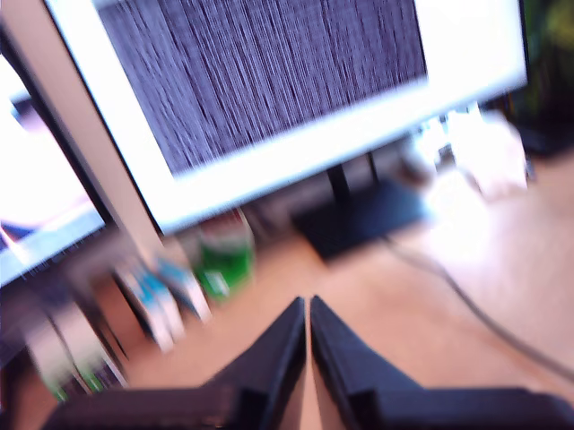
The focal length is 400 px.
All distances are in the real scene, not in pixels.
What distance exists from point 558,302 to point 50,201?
1.827 ft

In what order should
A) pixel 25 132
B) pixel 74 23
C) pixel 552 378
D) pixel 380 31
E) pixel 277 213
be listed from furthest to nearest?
pixel 277 213
pixel 380 31
pixel 25 132
pixel 74 23
pixel 552 378

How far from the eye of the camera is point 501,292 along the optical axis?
43.1cm

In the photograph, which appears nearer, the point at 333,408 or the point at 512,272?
the point at 333,408

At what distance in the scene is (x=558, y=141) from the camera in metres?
0.639

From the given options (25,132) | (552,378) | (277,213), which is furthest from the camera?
(277,213)

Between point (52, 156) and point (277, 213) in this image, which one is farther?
point (277, 213)

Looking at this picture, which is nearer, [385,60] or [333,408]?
[333,408]

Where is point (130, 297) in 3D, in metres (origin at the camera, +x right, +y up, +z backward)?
(-0.222, -0.100, -0.544)

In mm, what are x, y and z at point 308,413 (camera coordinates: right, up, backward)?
(11, -174, -370)

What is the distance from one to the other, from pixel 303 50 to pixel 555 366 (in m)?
0.407

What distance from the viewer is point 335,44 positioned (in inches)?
18.97

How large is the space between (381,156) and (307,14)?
0.319 metres

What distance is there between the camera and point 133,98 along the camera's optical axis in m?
0.439

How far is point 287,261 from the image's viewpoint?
601 millimetres

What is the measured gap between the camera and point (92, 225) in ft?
1.666

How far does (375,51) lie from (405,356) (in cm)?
35.6

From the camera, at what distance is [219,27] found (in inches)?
17.38

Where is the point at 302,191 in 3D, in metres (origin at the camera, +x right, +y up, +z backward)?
(0.009, 0.054, -0.683)

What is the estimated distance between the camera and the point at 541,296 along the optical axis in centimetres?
41.3

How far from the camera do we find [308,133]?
50.6cm

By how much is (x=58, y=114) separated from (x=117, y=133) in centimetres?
10.9

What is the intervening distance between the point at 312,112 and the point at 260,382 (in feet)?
1.481
